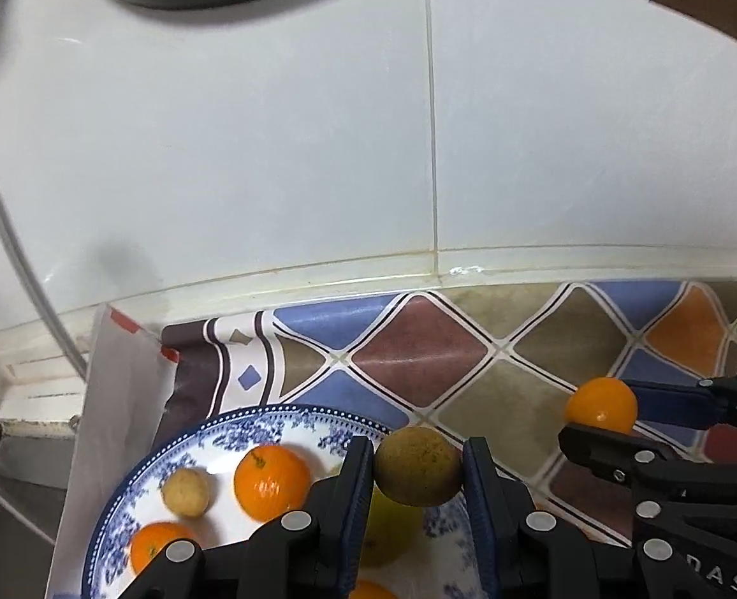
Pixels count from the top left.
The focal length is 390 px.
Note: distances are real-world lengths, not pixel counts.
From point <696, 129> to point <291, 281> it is 312 mm.
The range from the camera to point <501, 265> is 257 mm.
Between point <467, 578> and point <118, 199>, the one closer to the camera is point <467, 578>.
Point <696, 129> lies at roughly 186 mm from the camera.
